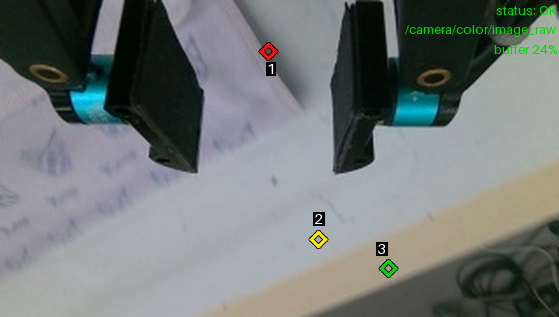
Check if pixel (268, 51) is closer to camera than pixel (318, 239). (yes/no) yes
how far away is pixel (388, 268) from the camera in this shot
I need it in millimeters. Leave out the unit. 323
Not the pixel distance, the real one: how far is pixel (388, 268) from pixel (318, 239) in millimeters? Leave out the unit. 77
